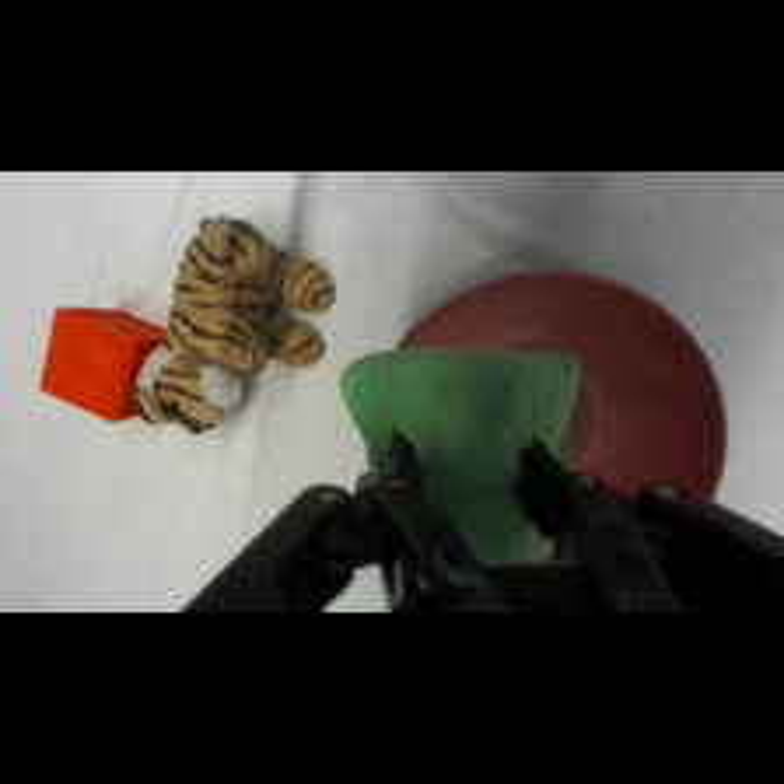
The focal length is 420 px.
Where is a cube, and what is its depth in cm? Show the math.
Location: (96, 358)
Edge pixels: (50, 339), (134, 374)
Span in pixels = √((134 − 50)² + (374 − 339)²) = 91 px
Real span ≈ 5.8 cm
Distance from the camera = focal length × real span / span in pixels = 420 × 5.8 / 91 = 26.8 cm
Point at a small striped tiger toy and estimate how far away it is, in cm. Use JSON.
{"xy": [225, 323], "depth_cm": 23.3}
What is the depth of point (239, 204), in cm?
28.3
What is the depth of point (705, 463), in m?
0.214
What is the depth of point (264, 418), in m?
0.304
